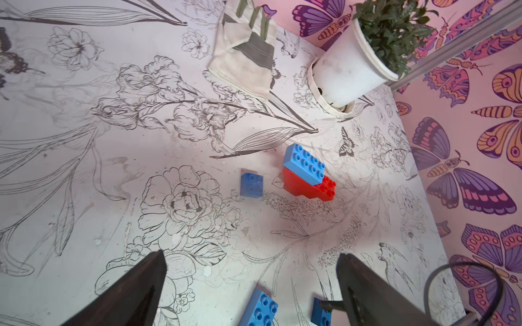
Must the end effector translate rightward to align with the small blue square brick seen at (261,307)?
Yep
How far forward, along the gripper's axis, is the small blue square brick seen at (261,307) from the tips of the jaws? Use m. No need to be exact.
0.07m
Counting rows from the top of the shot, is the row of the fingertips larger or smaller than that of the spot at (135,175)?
Larger
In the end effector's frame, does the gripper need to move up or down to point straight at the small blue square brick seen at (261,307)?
Down
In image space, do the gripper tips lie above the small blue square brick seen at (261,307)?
Yep
